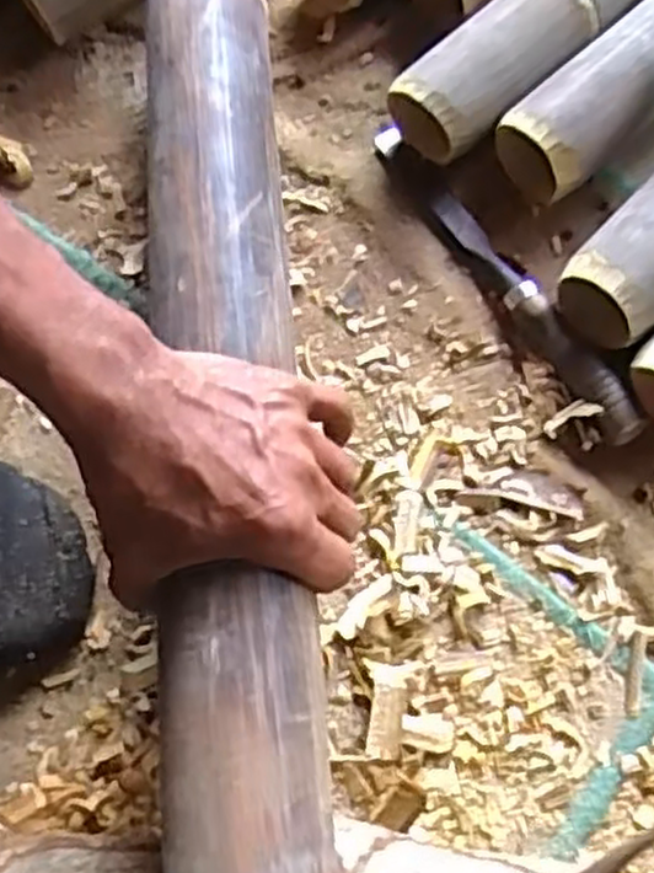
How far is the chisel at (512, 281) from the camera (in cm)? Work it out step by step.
Opposite edges: (374, 139), (638, 439)
Physical size ≈ 23.9 cm
Size in the image = √((638 − 374)² + (439 − 139)²) = 400 px
Focal length ≈ 930 px
Distance = focal length × physical size ÷ size in the image = 930 × 23.9 ÷ 400 = 55.6 cm
